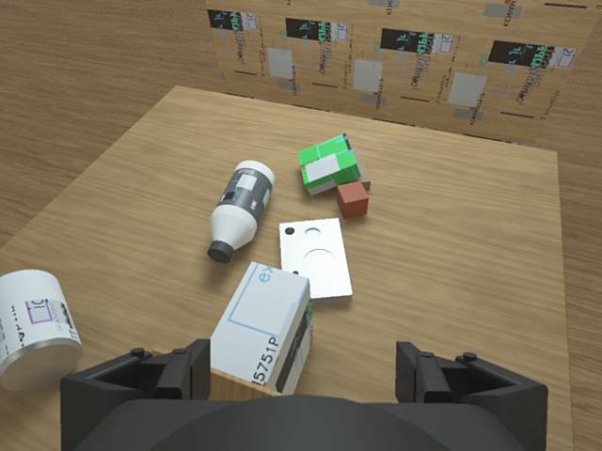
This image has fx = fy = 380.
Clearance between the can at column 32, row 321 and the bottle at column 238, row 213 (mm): 160 mm
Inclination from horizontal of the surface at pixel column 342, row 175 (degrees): 89 degrees
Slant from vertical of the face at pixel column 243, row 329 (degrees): 90 degrees
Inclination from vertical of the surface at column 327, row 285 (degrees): 90 degrees
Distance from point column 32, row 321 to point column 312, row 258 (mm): 302 mm
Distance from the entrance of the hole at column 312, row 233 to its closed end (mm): 5 mm
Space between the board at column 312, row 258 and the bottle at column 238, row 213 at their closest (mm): 26 mm
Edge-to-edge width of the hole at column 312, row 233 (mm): 22 mm
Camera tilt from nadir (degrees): 40 degrees
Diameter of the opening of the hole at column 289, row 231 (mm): 14 mm
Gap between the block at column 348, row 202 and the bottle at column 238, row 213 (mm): 90 mm
